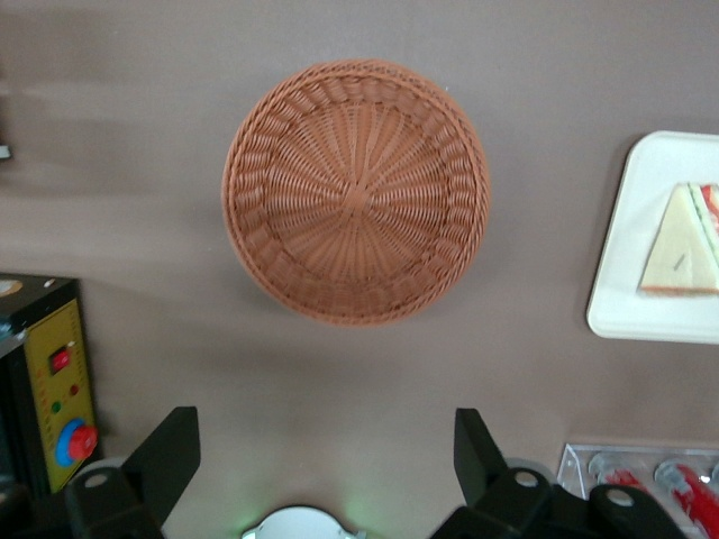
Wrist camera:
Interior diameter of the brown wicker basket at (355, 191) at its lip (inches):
11
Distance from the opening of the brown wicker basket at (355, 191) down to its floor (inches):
2
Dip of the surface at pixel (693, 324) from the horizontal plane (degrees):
4
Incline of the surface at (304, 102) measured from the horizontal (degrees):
57
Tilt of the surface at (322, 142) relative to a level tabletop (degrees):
2
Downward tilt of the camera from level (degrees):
72
